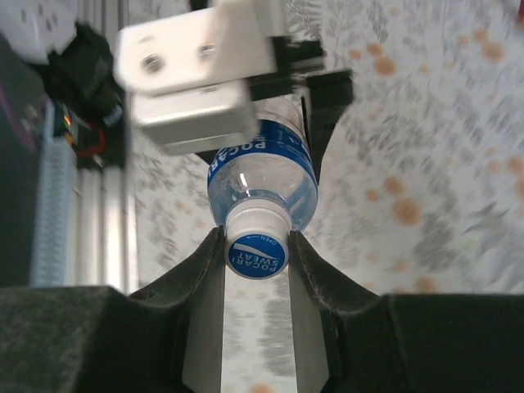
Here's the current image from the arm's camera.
whats the distance gripper tips -> the white bottle cap at <257, 237>
Use centimetres. Use a full sentence. Measured at the fingertips, my distance to the white bottle cap at <257, 237> is 1.6 centimetres.
